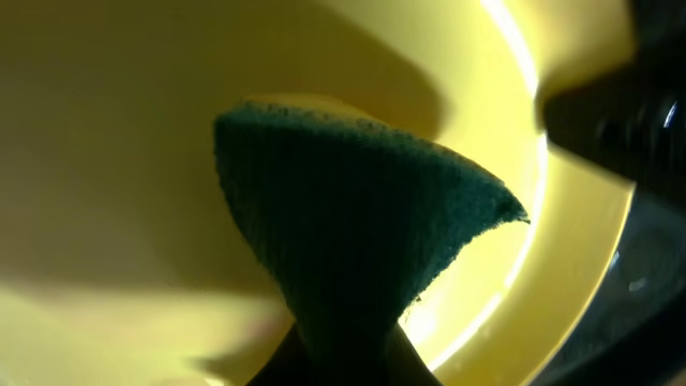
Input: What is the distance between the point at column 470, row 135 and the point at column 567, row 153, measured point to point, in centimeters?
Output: about 2.4 cm
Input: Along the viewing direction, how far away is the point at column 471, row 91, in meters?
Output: about 0.090 m
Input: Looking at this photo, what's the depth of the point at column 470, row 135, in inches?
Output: about 3.8 in
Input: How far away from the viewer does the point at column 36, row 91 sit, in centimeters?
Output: about 6.6 cm
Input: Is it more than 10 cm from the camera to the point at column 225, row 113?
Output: no
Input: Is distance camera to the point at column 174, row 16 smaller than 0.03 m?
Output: no
